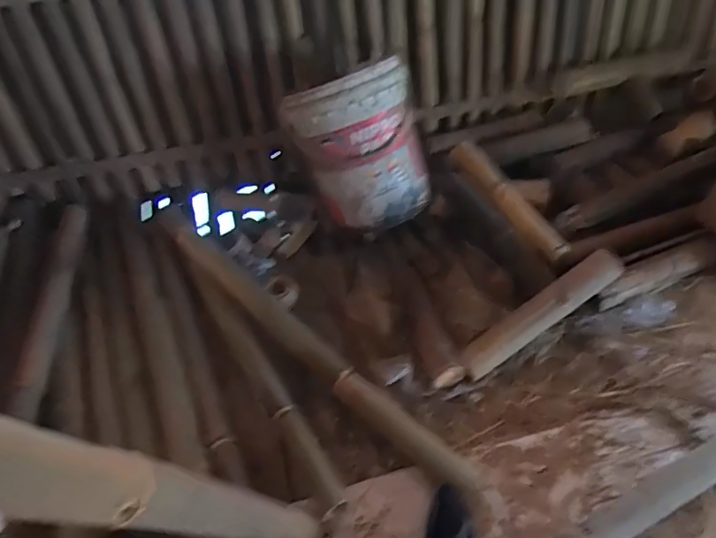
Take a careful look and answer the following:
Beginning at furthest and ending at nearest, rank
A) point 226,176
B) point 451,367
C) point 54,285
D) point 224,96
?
point 226,176, point 224,96, point 54,285, point 451,367

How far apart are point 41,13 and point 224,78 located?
1.474 ft

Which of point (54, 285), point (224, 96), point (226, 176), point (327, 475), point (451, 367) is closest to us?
point (327, 475)

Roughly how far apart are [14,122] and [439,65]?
114.3cm

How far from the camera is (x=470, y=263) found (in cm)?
128.4

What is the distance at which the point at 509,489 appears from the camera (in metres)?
0.938

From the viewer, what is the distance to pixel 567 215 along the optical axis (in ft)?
4.370

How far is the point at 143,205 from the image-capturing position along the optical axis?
1537 mm

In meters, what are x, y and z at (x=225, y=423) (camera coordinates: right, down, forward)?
(-0.265, 0.310, 0.985)

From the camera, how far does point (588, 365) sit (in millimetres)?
1089

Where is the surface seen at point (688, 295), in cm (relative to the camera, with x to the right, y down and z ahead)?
(77.0, 6.3, 114.4)

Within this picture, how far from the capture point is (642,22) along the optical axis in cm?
148.2

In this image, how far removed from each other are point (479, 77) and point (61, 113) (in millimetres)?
1205

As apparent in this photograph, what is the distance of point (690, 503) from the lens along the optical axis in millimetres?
852

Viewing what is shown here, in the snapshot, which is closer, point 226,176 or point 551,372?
point 551,372

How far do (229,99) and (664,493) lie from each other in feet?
4.576

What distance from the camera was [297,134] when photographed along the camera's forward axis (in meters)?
1.279

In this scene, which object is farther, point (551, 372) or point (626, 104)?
point (626, 104)

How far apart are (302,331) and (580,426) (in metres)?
0.636

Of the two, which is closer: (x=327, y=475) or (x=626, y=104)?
(x=327, y=475)

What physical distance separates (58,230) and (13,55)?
45.0cm

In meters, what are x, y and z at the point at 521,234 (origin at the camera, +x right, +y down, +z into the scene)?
(0.430, -0.089, 1.288)

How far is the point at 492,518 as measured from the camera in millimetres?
888
